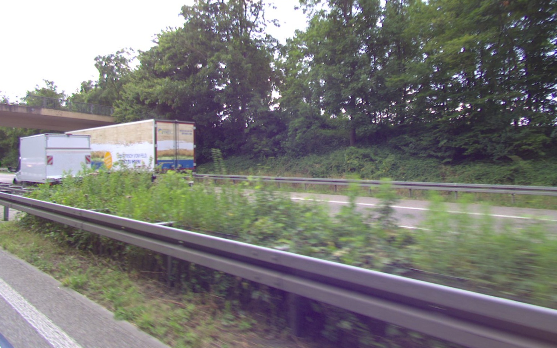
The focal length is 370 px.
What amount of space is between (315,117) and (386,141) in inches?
332

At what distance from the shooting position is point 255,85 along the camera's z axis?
30.6m

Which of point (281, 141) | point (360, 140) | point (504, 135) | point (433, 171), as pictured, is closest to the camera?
point (504, 135)

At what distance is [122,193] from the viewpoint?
6.83 m

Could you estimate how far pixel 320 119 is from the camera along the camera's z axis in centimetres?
3080

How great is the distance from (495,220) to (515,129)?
370 inches

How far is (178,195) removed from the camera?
652 centimetres

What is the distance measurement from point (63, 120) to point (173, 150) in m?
21.8

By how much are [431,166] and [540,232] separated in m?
10.8

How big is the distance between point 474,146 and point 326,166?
8.41 meters

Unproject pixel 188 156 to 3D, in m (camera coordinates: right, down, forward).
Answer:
(-4.72, -0.89, 19.57)

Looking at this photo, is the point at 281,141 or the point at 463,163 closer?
the point at 463,163

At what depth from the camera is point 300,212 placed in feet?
42.1

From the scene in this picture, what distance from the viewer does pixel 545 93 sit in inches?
706

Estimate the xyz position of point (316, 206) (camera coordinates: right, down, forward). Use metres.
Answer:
(1.48, 1.21, 14.28)

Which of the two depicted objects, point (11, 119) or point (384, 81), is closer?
point (384, 81)

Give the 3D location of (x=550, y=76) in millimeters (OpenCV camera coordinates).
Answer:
(13005, -4558, 17224)

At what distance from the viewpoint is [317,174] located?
23.1 m

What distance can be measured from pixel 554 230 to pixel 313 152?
708 inches

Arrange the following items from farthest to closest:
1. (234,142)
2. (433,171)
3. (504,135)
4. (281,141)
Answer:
(234,142) > (281,141) > (433,171) > (504,135)

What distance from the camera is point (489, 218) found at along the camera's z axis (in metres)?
10.9

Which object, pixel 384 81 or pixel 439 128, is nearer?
pixel 439 128

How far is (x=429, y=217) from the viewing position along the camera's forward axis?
36.7 ft
